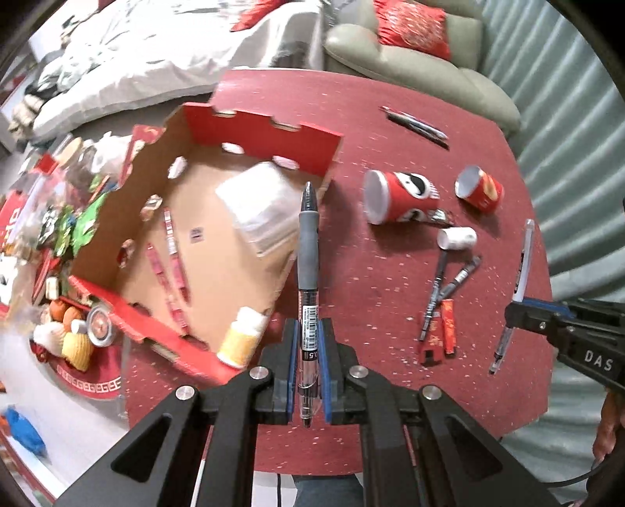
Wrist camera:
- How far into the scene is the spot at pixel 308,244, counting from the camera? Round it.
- 12 centimetres
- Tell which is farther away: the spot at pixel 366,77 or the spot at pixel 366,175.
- the spot at pixel 366,77
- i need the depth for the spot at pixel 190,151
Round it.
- 32 centimetres
